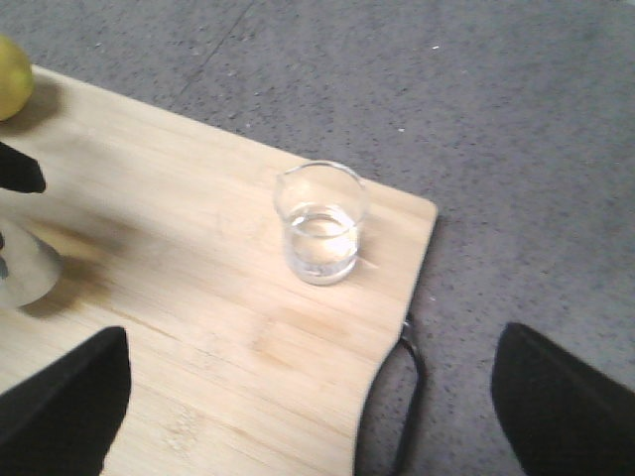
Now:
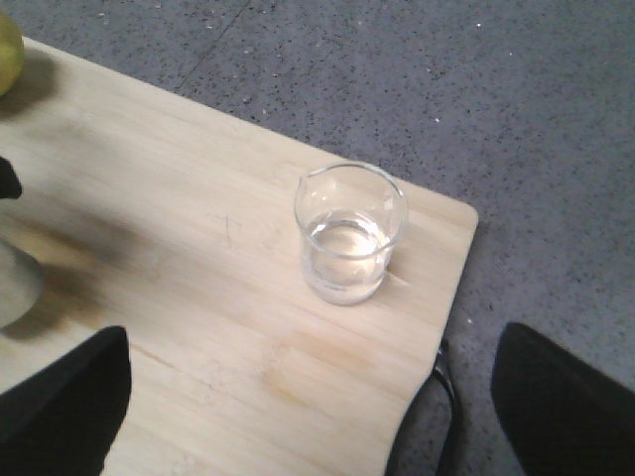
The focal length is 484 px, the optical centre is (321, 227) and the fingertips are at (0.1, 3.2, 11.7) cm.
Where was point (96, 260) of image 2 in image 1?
[105, 252]
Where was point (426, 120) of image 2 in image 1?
[391, 130]
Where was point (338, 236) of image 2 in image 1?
[314, 226]
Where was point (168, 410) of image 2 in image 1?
[172, 373]
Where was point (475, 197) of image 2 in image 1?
[436, 195]
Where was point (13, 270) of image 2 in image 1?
[38, 256]
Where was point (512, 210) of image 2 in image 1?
[468, 205]
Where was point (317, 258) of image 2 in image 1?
[296, 244]
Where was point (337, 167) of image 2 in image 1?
[309, 165]
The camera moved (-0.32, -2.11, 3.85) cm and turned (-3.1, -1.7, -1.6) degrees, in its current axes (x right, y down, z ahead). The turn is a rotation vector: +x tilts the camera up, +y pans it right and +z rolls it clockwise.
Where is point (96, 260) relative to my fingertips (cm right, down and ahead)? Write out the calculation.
Match in image 1: (105, 252)
Lens distortion: small
Without the rotation = (105, 252) rotated by (3.1, 1.7, 1.6) degrees = (122, 220)
Shift in y = 220 - 260 = -40 px
Pixels from centre = 220 - 227 = -7 px
Depth = (focal length * move down - pixels from centre * move ahead) / shift = (484 * (-2.11) - (-7) * 3.85) / (-40) = (-1021.24 - (-26.95)) / (-40) = -994.29 / (-40) = 24.9 cm
Right of the camera = (x - centre x) * depth / focal length = (96 - 321) * 24.9 / 484 = -11.6 cm
Down from the camera = (y - centre y) * depth / focal length = (260 - 227) * 24.9 / 484 = 1.7 cm
From the fingertips = (right, down, depth) - fingertips = (-11.6, 1.7, 24.9) - (0.1, 3.2, 11.7) = (-11.7, -1.5, 13.2) cm
Is that point where the fingertips would close? no
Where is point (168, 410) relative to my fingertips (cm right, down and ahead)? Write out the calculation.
Match in image 1: (172, 373)
Lens distortion: small
Without the rotation = (172, 373) rotated by (3.1, 1.7, 1.6) degrees = (186, 340)
Shift in y = 340 - 410 = -70 px
Pixels from centre = 340 - 227 = 113 px
Depth = (focal length * move down - pixels from centre * move ahead) / shift = (484 * (-2.11) - 113 * 3.85) / (-70) = (-1021.24 - 435.05) / (-70) = -1456.29 / (-70) = 20.8 cm
Right of the camera = (x - centre x) * depth / focal length = (168 - 321) * 20.8 / 484 = -6.6 cm
Down from the camera = (y - centre y) * depth / focal length = (410 - 227) * 20.8 / 484 = 7.9 cm
From the fingertips = (right, down, depth) - fingertips = (-6.6, 7.9, 20.8) - (0.1, 3.2, 11.7) = (-6.7, 4.7, 9.1) cm
Is that point where the fingertips would close? no
